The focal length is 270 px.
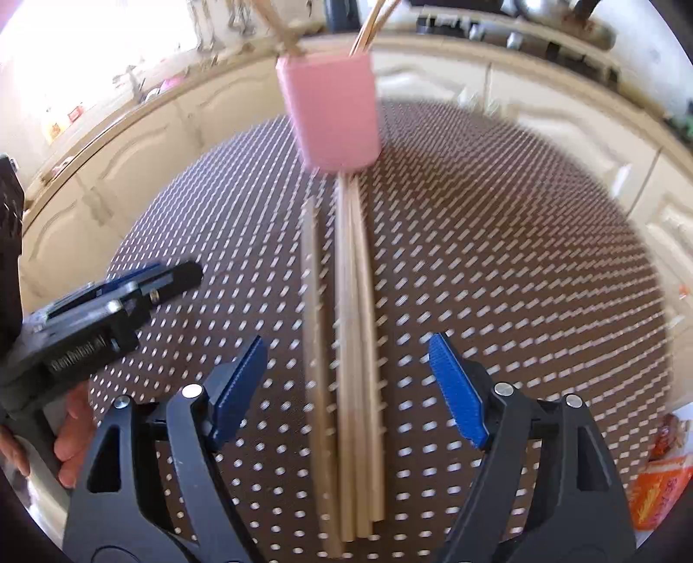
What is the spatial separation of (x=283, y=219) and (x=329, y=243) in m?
0.049

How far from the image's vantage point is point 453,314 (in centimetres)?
14.0

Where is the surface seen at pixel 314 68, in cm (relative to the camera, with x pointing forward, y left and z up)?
(15.8, 2.5, 14.8)

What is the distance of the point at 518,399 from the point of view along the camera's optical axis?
6.1 cm

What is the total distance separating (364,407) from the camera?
0.383ft

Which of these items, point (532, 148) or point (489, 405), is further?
point (532, 148)

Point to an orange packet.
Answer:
(663, 485)

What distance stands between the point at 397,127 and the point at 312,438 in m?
0.317

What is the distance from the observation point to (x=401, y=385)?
12.1cm

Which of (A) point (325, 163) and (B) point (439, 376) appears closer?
(B) point (439, 376)

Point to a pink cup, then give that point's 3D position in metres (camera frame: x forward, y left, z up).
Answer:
[334, 117], at (0.195, 0.011, 0.122)

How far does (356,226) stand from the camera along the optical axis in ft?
0.616

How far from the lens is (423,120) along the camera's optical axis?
0.298 meters

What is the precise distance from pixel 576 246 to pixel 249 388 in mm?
236

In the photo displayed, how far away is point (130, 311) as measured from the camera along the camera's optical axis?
0.278ft

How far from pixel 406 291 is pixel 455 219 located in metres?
0.073

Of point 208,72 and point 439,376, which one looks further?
point 208,72

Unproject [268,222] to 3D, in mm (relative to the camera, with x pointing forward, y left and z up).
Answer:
(206, 63, 35)

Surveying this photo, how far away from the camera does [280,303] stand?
159 mm
